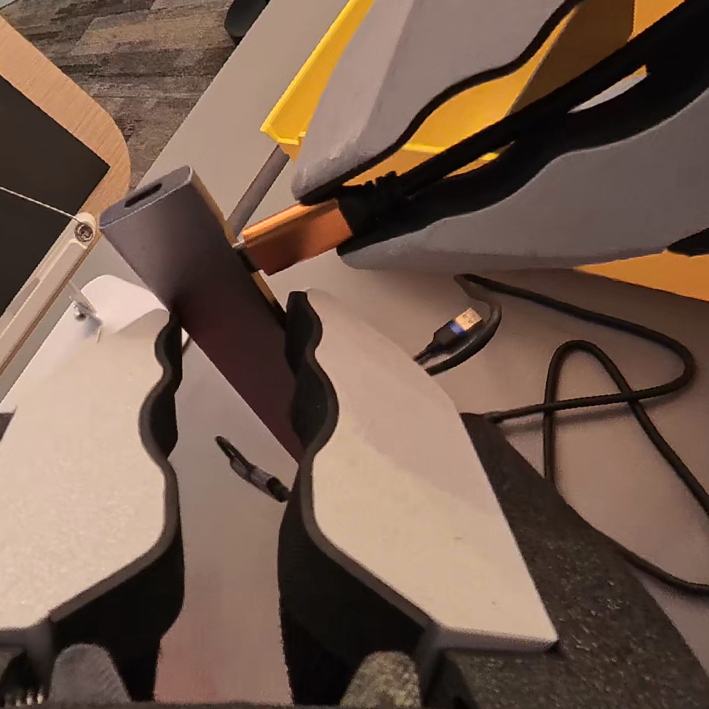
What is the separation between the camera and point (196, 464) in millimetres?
401

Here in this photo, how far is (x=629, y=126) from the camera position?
10.1 cm

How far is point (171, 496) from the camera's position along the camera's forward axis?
2.97 inches

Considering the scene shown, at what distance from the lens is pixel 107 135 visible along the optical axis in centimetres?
36.0

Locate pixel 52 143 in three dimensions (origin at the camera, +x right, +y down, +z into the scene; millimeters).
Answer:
(-190, -132, 335)

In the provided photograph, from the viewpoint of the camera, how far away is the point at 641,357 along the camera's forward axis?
33.9 centimetres

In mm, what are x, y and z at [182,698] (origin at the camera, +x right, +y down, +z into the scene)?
(-102, 199, 328)

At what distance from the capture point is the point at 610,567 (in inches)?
3.07

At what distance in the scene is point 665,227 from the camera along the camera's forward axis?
0.351ft

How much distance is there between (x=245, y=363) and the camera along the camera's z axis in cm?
13.5

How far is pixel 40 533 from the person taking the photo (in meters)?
0.067

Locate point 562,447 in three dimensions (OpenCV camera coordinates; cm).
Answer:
(10.2, 4.8, 33.0)
